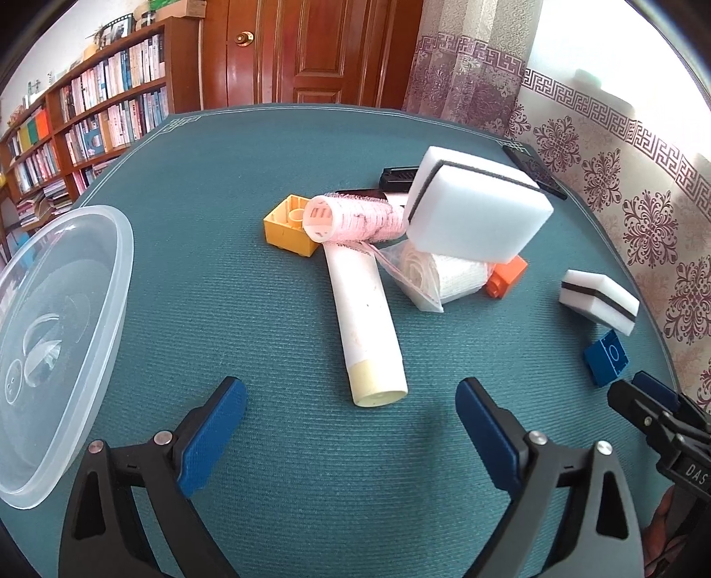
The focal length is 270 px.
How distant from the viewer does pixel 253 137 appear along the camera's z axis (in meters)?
0.284

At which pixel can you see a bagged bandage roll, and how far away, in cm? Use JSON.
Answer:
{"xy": [436, 276], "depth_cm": 12.2}

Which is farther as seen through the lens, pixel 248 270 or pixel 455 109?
pixel 455 109

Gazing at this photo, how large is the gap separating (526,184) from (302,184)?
178mm

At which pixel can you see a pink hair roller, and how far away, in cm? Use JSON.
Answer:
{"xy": [356, 218], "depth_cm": 13.6}

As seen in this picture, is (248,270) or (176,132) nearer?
(248,270)

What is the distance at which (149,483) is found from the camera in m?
0.043

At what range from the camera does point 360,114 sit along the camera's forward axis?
0.374m

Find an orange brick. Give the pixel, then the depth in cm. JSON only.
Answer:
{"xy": [507, 276], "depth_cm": 13.9}

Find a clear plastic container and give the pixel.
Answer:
(67, 338)

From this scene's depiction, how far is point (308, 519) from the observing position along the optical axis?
84 millimetres

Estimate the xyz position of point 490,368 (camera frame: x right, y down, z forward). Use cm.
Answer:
(7.7, 3.5, 13.3)

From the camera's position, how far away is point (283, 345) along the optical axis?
0.129 meters

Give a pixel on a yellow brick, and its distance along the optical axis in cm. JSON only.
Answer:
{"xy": [287, 227], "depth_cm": 14.8}

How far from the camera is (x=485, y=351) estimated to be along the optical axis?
139 mm

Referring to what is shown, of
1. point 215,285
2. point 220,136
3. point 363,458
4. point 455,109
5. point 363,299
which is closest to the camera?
point 363,458

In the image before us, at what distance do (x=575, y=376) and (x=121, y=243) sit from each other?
0.296 metres

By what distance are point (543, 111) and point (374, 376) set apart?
0.656 metres

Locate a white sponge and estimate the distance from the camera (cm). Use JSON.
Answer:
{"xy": [476, 209], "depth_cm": 9.9}

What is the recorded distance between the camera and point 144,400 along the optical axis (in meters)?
0.100

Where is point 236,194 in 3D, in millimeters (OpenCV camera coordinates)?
(-96, -92, 203)

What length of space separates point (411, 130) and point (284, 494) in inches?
17.72

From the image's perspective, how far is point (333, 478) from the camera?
0.314 feet
